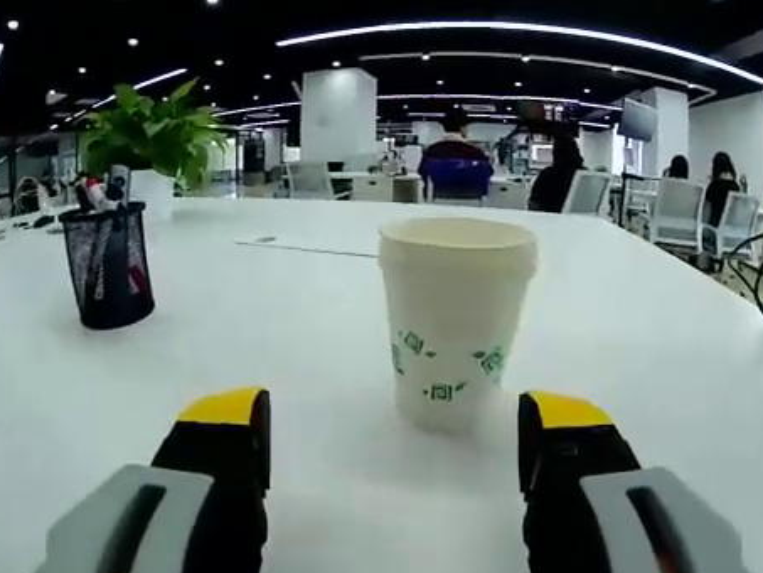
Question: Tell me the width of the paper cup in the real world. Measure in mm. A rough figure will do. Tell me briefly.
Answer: Approximately 55 mm.

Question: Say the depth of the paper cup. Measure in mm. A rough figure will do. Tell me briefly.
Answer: Approximately 131 mm.

